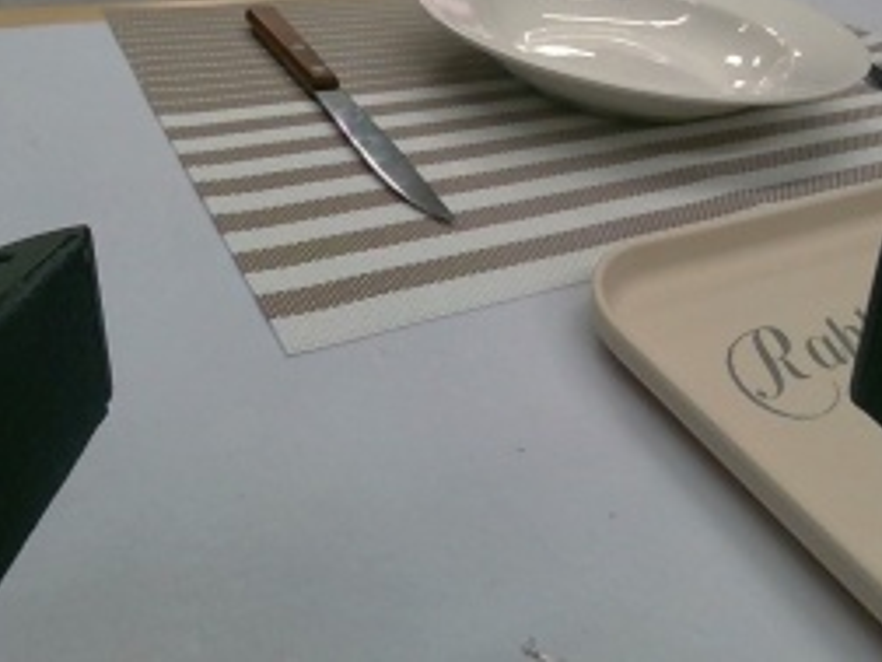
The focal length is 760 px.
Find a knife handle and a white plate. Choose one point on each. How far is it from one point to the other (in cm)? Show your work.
Knife handle: pixel (271, 29), depth ≈ 37.4 cm
White plate: pixel (652, 40), depth ≈ 41.2 cm
Offset across the image ≈ 20.2 cm
Depth offset = 41.2 - 37.4 = 3.8 cm
Straight-line distance = √(offset across the image² + depth offset²) = √(20.2² + 3.8²) = 20.6 cm
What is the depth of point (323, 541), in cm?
15.6
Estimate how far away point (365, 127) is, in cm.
30.6
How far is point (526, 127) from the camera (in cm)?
32.7
